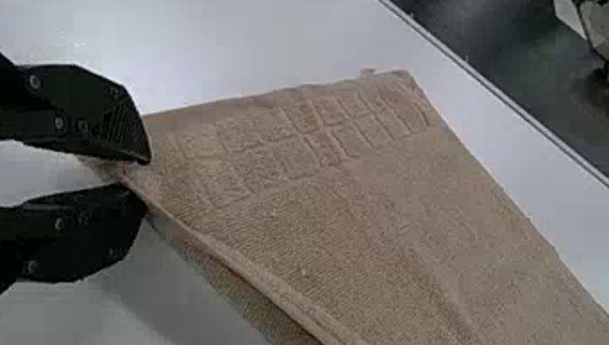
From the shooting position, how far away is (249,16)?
1.094ft

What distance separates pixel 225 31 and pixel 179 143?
0.421ft

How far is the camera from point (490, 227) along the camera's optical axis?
0.33 m

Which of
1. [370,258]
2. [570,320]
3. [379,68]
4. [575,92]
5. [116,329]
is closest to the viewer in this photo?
[116,329]

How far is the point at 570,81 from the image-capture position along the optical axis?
13.295ft

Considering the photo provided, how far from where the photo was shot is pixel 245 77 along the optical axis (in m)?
0.29

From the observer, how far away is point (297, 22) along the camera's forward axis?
1.206ft

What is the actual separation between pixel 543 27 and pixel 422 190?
560.5 cm

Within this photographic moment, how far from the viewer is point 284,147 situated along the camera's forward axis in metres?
0.27

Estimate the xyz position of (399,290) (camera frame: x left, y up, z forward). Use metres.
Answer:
(-0.058, -0.073, 0.244)

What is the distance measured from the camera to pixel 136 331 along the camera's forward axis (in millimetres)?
165

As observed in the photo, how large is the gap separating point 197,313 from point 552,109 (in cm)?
376.9

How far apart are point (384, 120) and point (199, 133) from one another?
174 millimetres

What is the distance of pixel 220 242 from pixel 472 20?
3.99 meters

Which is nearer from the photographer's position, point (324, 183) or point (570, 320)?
point (324, 183)

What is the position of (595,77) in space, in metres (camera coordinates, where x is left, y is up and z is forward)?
(-3.349, 1.093, 4.643)

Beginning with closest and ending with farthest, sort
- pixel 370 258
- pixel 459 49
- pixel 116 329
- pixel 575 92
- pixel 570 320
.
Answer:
pixel 116 329
pixel 370 258
pixel 570 320
pixel 459 49
pixel 575 92

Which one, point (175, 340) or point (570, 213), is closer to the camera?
point (175, 340)

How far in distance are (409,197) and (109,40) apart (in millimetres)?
241

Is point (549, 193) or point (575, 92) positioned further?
point (575, 92)

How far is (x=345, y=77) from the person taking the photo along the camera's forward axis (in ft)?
1.16

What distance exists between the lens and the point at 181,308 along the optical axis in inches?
7.11

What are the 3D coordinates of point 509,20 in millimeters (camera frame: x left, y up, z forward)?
(-2178, 1618, 4234)
